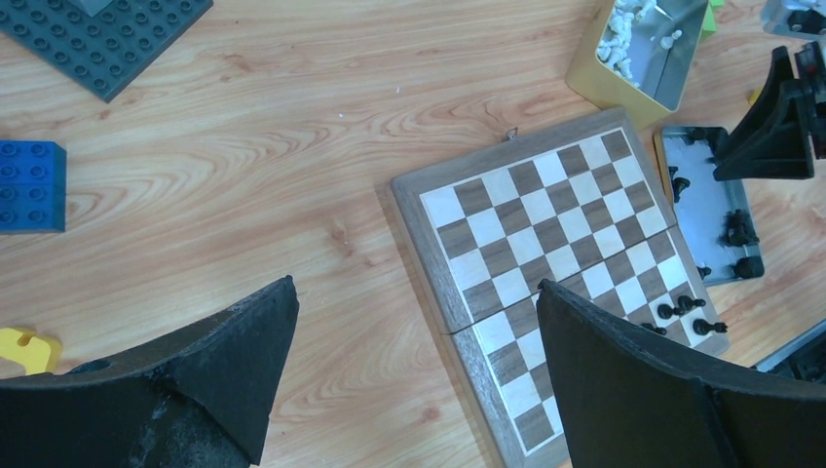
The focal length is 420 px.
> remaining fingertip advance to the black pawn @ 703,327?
4.7 inches
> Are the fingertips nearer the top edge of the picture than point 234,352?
yes
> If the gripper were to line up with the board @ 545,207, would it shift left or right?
right
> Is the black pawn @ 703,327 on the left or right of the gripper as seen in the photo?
right
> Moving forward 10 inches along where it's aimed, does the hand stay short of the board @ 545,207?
no
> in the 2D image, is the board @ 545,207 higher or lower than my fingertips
higher
